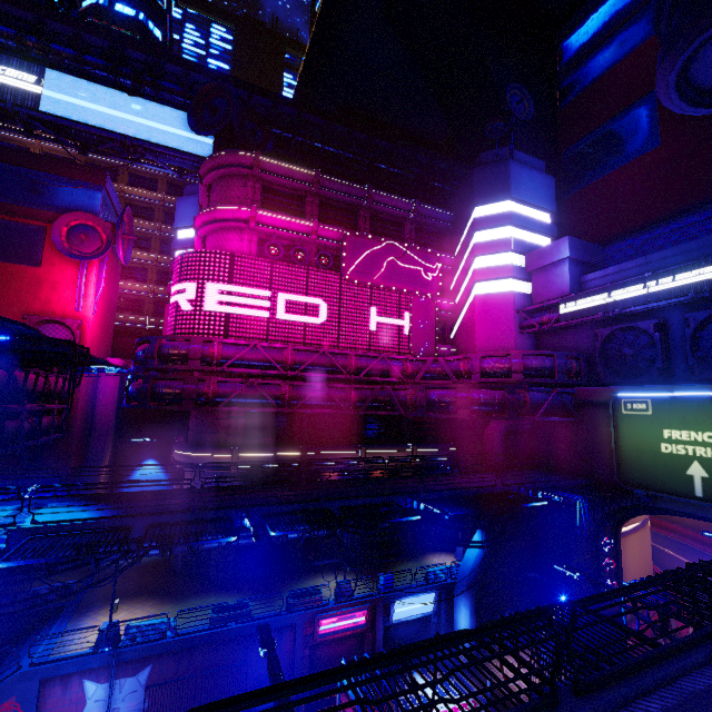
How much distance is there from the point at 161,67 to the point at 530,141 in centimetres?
3870

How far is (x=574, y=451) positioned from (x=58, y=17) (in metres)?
51.6

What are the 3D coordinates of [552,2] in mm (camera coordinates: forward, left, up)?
(44688, -24648, 44338)

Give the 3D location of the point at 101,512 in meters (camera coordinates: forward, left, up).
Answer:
(13.91, 9.94, -6.11)

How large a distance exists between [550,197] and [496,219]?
22.9ft

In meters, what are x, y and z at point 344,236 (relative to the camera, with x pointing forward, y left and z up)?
(30.11, 0.99, 10.11)

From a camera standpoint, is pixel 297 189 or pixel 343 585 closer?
pixel 343 585

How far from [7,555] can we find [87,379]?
2474 centimetres

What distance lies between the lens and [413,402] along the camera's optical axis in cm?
2511

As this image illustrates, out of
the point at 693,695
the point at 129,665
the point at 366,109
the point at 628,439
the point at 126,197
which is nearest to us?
the point at 693,695

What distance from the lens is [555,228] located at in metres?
34.8

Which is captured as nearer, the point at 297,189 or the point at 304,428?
the point at 304,428

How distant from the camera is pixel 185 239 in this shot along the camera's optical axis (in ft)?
131

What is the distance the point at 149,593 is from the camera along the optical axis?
23.5m

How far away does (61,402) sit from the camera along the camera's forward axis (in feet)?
93.9

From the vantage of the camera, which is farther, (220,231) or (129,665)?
(220,231)

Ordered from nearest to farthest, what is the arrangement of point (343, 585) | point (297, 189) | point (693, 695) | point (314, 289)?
point (693, 695) → point (343, 585) → point (314, 289) → point (297, 189)

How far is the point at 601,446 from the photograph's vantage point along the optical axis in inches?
913

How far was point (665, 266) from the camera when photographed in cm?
2364

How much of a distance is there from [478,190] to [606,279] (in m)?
14.3

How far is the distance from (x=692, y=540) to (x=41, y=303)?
80564 millimetres

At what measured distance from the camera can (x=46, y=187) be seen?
3012 cm

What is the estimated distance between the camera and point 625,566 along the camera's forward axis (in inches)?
1091
